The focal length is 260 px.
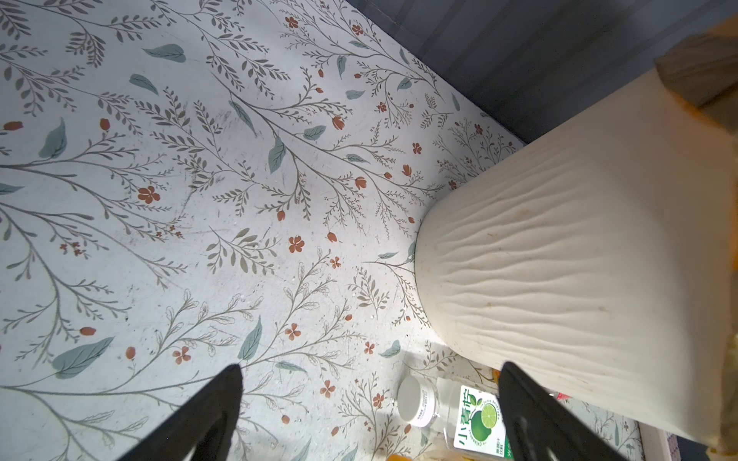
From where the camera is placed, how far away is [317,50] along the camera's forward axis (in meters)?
0.323

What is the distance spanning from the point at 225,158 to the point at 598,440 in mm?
294

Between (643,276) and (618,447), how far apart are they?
521mm

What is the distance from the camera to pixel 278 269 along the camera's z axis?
253mm

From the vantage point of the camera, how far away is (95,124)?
0.696 ft

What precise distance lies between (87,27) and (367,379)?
0.394 meters

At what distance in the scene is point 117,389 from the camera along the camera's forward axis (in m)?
0.188

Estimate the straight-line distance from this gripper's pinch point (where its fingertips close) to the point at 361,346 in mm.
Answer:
191

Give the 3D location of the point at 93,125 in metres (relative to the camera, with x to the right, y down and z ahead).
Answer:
(-0.226, -0.081, 0.211)

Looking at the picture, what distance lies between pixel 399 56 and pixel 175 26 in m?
0.276

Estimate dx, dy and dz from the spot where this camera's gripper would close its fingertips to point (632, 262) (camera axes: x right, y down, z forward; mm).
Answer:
(135, -36, 38)

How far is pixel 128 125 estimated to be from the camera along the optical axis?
0.729 feet

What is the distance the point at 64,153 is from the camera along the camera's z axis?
201mm

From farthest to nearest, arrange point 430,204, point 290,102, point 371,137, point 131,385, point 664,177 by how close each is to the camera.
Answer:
point 430,204 → point 371,137 → point 290,102 → point 131,385 → point 664,177

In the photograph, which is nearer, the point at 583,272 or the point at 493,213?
the point at 583,272

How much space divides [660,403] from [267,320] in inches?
10.74

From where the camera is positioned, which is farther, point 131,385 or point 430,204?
point 430,204

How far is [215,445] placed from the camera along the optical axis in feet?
0.265

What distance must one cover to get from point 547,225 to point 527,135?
42.7 centimetres

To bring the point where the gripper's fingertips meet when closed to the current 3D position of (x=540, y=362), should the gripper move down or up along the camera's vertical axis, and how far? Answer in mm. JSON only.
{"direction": "down", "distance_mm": 45}

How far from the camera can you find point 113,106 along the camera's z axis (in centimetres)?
22.0

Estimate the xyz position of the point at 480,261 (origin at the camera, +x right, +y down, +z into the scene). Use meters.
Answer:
(0.097, 0.025, 0.226)

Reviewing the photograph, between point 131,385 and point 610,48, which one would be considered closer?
point 131,385

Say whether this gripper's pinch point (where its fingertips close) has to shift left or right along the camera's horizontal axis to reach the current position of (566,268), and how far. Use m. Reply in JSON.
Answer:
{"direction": "right", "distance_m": 0.124}

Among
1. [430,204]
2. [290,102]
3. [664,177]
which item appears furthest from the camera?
[430,204]

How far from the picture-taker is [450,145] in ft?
1.307

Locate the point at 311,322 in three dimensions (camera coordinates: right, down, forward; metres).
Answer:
(-0.058, 0.085, 0.257)
